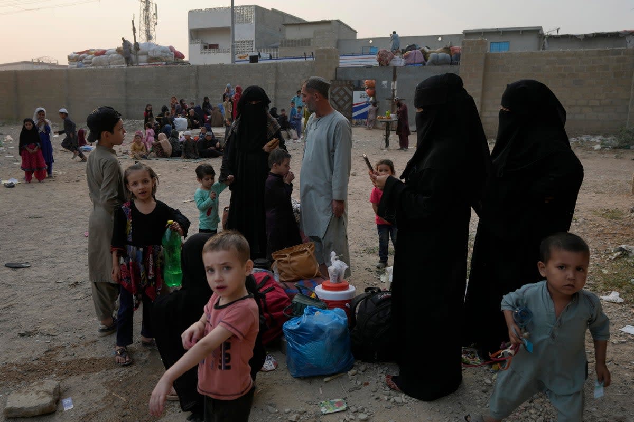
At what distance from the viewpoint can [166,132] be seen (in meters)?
15.3

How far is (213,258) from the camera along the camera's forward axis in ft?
6.31

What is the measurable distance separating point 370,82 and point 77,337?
17.5 m

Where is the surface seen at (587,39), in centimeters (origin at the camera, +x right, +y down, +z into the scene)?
(1485, -942, 2631)

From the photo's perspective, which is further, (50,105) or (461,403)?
(50,105)

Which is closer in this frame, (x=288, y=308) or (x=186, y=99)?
(x=288, y=308)

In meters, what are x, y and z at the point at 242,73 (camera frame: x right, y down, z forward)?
(-3.41, -6.34, 21.97)

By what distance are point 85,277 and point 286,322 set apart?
2750mm

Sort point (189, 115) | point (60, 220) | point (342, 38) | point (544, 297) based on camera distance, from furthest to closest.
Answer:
point (342, 38)
point (189, 115)
point (60, 220)
point (544, 297)

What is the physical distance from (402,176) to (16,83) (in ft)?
101

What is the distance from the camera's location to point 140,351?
134 inches

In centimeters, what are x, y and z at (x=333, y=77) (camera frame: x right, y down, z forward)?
(67, -557, 1998)

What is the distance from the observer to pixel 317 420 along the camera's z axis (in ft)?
8.74

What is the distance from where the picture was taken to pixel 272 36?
149 feet

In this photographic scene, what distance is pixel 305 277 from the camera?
12.6 feet

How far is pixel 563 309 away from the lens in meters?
2.24

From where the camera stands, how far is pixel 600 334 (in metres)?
2.21

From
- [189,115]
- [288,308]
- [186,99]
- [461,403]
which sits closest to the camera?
[461,403]

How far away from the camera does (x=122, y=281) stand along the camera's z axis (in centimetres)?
315

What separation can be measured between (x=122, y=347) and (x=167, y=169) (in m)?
9.19

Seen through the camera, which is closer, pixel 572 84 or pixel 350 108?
pixel 572 84

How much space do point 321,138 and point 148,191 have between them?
155 centimetres

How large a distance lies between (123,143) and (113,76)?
1021 centimetres
